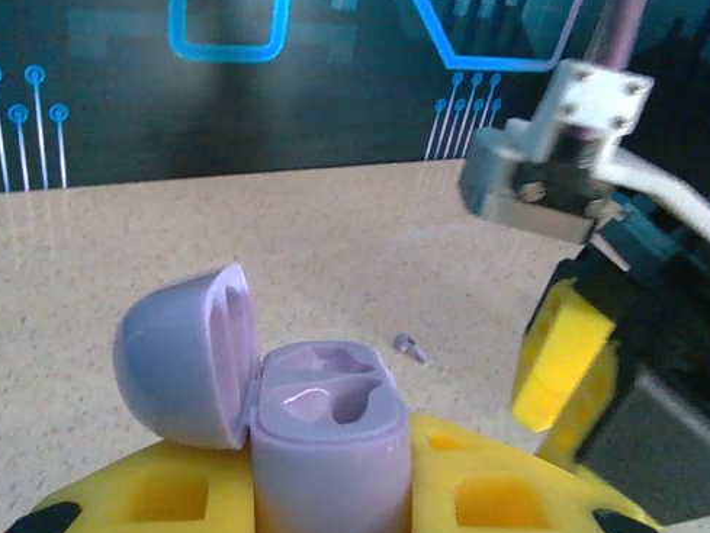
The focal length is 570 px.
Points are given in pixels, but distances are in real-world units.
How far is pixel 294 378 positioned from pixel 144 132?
601 millimetres

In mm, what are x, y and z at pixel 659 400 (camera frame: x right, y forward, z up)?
(85, 163, -37)

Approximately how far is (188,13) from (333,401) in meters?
0.586

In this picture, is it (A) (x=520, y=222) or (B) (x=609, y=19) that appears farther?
(A) (x=520, y=222)

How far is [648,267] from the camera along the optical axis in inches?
7.22

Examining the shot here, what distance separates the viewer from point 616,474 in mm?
176

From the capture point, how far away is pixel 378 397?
0.073m

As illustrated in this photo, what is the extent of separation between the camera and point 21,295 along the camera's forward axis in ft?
1.487

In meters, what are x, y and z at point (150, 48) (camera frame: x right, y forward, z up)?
(-0.211, 0.561, 0.225)

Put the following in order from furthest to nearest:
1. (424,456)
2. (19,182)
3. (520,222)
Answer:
(19,182) → (520,222) → (424,456)

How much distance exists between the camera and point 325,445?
62 mm

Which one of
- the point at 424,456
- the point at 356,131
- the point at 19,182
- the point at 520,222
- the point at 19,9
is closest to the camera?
the point at 424,456

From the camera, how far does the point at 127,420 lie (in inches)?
15.02

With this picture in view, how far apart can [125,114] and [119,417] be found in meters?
0.347

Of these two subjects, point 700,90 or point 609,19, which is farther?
point 700,90

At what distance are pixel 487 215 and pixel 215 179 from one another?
55.5 cm

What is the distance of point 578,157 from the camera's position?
0.519 ft

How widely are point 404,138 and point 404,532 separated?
2.540 ft

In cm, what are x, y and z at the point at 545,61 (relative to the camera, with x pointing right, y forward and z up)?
(29.1, 86.1, 31.4)

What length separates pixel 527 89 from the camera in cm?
87.7

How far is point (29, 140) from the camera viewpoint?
552mm

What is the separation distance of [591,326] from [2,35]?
1.790ft
